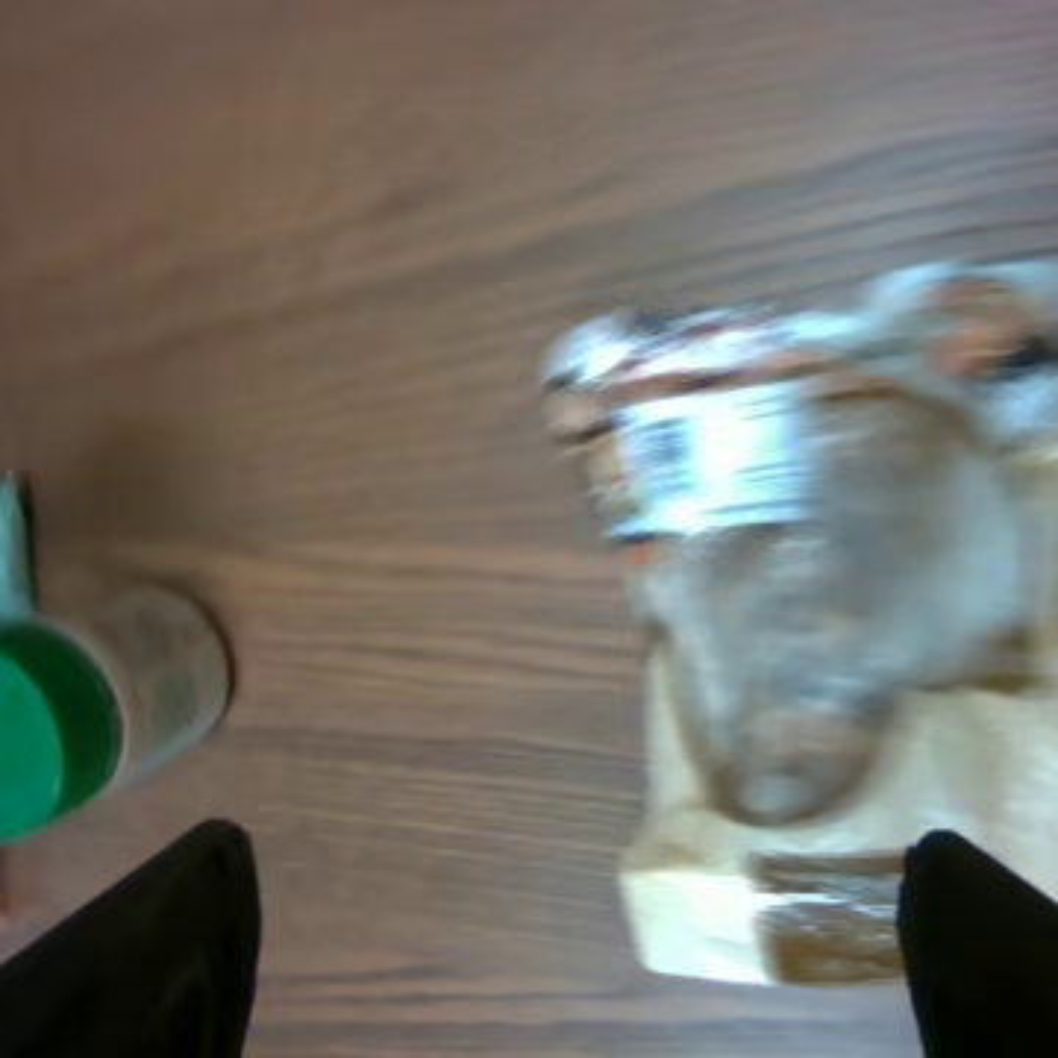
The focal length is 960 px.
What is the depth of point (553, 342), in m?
0.307
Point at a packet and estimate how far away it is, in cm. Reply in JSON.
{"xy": [841, 459], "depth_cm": 26.4}
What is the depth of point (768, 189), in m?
0.282
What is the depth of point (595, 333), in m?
0.303
